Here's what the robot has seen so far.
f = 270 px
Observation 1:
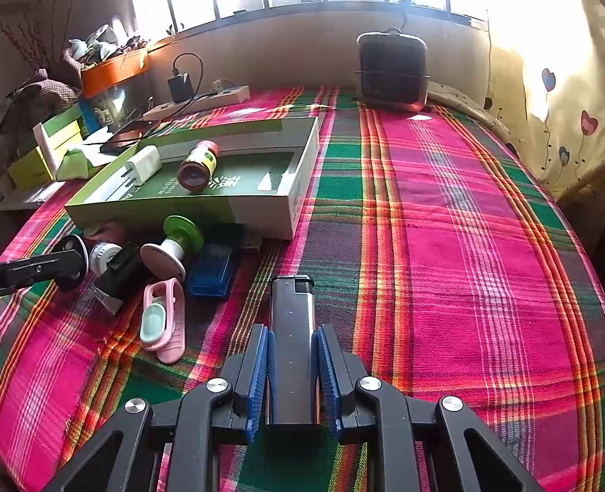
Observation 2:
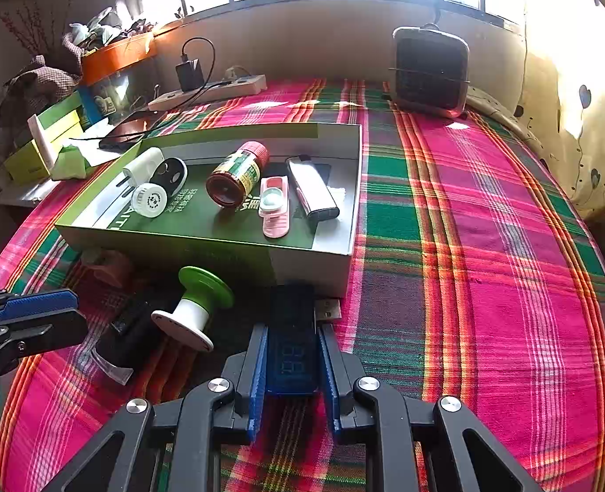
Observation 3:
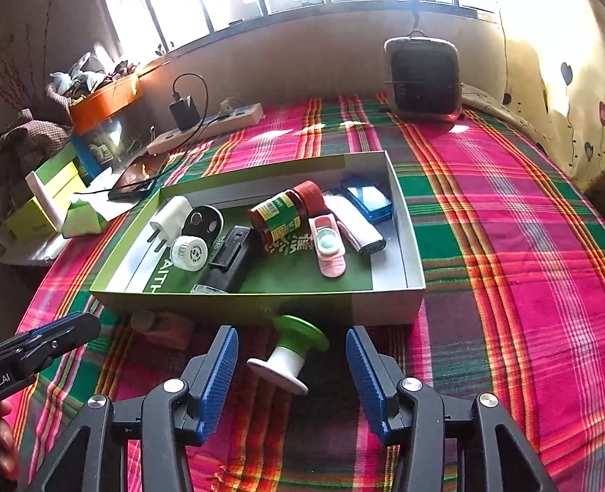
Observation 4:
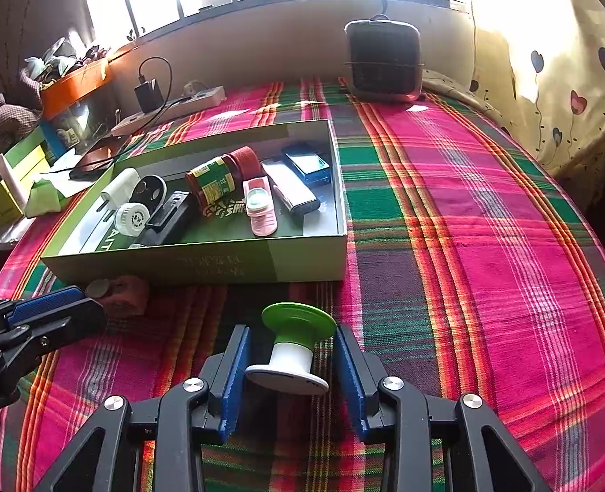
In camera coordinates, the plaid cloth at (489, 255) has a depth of one hundred forty-nine millimetres.
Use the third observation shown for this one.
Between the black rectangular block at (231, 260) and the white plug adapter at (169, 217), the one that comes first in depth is the black rectangular block.
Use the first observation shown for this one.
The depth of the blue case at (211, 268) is one hundred forty-nine millimetres.
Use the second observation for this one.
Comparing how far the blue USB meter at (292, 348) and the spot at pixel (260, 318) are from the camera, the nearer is the blue USB meter at (292, 348).
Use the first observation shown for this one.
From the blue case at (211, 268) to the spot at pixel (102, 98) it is seven hundred fifty millimetres.
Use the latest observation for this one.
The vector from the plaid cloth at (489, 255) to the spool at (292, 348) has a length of one hundred forty-two millimetres.
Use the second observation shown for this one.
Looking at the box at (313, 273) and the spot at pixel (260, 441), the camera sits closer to the spot at pixel (260, 441).
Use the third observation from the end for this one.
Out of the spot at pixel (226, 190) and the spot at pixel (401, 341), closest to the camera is the spot at pixel (401, 341).
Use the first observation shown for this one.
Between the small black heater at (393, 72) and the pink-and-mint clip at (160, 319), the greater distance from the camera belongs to the small black heater.
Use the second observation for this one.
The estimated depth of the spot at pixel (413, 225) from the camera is one hundred seventy-seven millimetres.
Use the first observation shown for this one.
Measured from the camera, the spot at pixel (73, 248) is one hundred fifty-nine millimetres away.
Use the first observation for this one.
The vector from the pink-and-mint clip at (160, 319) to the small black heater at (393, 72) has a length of four hundred thirty-six millimetres.
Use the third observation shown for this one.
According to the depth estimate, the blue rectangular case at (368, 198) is two hundred ten millimetres from the camera.
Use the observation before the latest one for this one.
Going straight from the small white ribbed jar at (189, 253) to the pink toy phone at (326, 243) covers one hundred five millimetres.
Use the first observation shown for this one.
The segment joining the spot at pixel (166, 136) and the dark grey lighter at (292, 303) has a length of two hundred eighty-seven millimetres.
